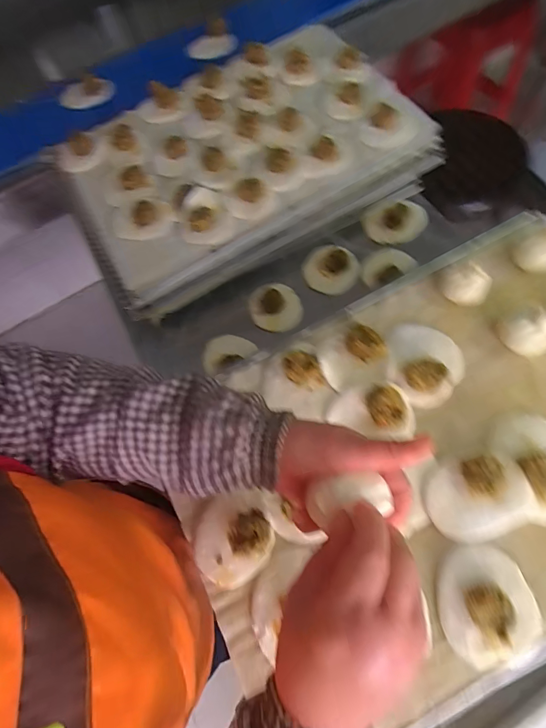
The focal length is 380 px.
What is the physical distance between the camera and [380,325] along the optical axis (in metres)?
0.492

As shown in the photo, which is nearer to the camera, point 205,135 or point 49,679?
point 49,679

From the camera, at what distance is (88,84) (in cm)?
88.4

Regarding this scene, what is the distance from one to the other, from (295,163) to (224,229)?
170 millimetres

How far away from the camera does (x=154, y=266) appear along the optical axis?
61.5 centimetres

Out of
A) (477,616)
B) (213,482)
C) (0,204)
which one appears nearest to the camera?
(213,482)

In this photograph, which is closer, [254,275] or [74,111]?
[254,275]

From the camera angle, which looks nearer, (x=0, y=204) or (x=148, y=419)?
(x=148, y=419)

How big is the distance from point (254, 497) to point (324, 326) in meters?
0.226

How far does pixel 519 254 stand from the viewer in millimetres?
493

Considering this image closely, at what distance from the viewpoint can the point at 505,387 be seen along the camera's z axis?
0.449m

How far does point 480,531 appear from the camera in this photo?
387mm

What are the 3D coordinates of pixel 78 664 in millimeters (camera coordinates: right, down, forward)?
(-98, 151, 191)

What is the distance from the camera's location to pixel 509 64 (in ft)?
5.698

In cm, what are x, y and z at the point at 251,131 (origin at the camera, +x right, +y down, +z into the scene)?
(-3.8, -41.2, 67.6)

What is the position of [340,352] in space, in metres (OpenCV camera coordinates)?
(0.083, -0.014, 0.468)

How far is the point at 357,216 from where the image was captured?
0.712 meters

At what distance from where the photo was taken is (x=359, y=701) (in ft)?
0.624

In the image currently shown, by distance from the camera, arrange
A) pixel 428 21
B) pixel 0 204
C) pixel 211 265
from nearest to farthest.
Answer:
1. pixel 211 265
2. pixel 0 204
3. pixel 428 21

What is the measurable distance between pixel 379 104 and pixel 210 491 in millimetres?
739

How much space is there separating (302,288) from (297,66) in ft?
1.429

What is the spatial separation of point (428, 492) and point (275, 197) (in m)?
0.505

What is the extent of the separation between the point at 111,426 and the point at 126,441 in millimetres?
19
